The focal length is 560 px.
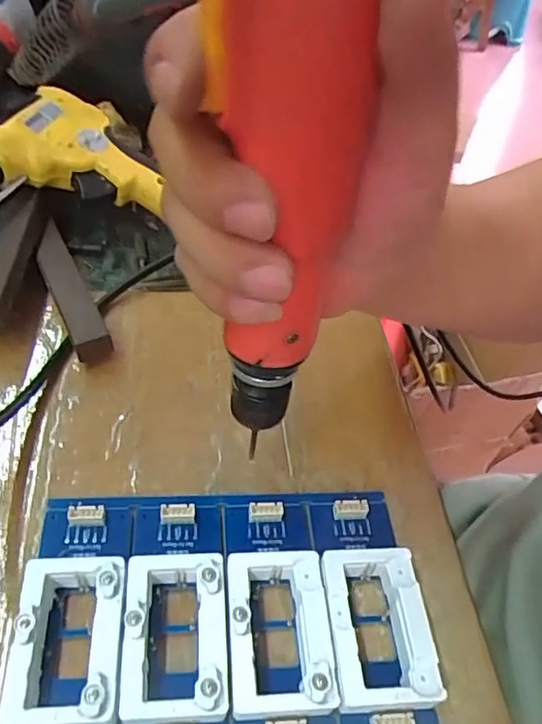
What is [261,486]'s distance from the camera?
0.914 feet

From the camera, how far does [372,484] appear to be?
28.7 centimetres

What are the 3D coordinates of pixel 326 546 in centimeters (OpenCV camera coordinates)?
(2.6, 8.7, 26.0)

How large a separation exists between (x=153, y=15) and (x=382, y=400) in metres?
0.267

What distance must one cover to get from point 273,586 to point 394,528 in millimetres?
67

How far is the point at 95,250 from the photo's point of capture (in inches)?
15.06

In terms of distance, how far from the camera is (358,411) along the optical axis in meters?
0.325

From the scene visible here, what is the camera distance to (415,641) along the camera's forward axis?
223 mm

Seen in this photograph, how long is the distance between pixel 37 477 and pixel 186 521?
7.7 centimetres

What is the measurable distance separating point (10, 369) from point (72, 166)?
0.140 m

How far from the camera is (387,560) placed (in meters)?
0.243

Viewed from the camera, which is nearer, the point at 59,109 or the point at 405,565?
the point at 405,565

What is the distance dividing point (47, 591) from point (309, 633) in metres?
0.106

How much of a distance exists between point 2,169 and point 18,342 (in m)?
0.110

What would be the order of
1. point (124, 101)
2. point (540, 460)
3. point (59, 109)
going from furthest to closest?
point (540, 460)
point (124, 101)
point (59, 109)

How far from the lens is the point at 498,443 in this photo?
35.20 inches

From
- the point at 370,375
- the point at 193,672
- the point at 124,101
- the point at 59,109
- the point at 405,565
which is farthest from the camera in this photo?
the point at 124,101

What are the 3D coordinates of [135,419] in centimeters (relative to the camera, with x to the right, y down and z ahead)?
(-7.2, 3.1, 29.9)

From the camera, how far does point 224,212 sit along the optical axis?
165 millimetres

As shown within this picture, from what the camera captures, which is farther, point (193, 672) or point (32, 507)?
point (32, 507)

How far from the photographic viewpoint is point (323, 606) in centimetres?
22.6

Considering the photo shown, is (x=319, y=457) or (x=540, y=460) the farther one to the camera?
(x=540, y=460)

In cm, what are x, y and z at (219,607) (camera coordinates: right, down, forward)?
(-2.1, 9.8, 22.0)
